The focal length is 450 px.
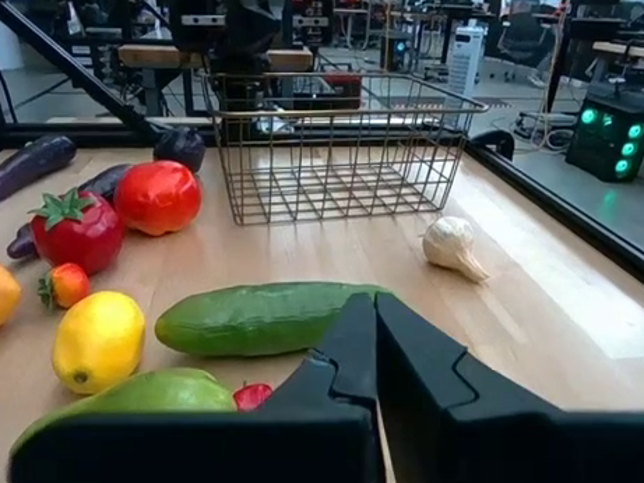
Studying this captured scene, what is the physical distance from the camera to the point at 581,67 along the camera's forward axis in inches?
169.20

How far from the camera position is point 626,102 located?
3242mm

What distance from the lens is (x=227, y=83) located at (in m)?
0.65

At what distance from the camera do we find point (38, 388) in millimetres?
272

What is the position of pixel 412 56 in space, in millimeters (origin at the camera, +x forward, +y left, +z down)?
(4769, -953, -1943)

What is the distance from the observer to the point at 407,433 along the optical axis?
0.250ft

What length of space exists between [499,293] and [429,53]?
5.15 m

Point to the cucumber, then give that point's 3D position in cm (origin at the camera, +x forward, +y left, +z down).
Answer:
(261, 318), at (29.3, 3.9, 5.0)

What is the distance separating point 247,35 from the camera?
0.50 metres

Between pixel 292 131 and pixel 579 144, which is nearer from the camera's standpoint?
pixel 292 131

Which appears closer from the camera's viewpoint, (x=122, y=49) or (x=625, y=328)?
(x=625, y=328)

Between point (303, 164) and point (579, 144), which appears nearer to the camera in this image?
point (303, 164)

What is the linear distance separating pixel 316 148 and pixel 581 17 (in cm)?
382.5

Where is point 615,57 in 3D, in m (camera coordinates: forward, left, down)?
(3.369, -2.195, -1.375)

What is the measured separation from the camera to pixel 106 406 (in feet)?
0.65

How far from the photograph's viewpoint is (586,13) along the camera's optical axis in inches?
141.50

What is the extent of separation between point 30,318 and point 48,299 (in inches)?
0.70

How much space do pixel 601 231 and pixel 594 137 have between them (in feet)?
11.31
